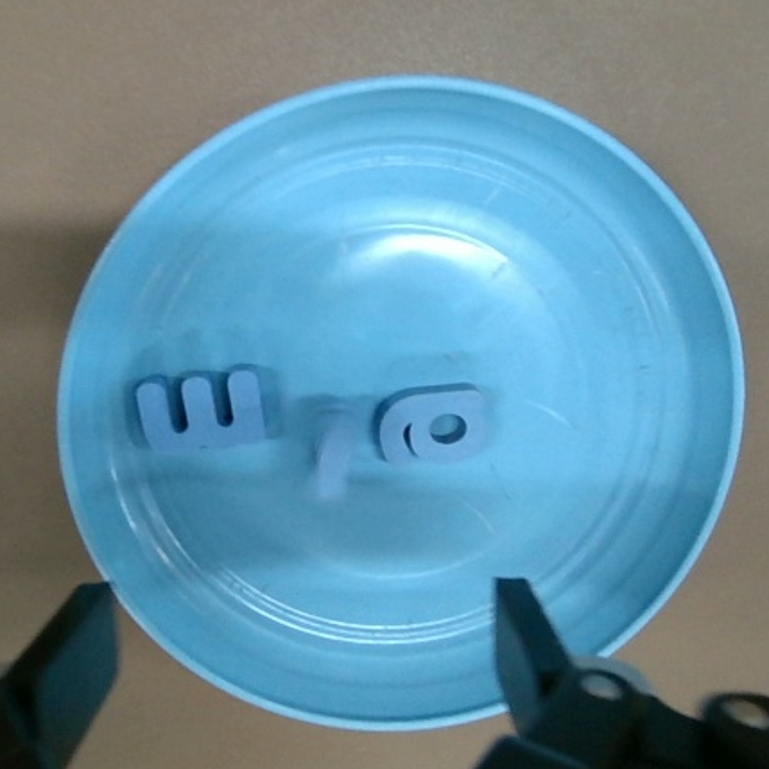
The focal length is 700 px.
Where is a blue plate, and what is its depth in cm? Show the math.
Location: (404, 352)
Opposite edges: (98, 560), (704, 238)
Size in the image = √((704 - 98)² + (560 - 238)²) = 686 px
Physical size ≈ 19.5 cm
Distance from the camera = focal length · physical size / size in the image = 700 · 19.5 / 686 = 19.9 cm
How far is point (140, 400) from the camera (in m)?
0.20
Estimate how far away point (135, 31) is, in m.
0.19
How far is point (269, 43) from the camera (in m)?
0.20
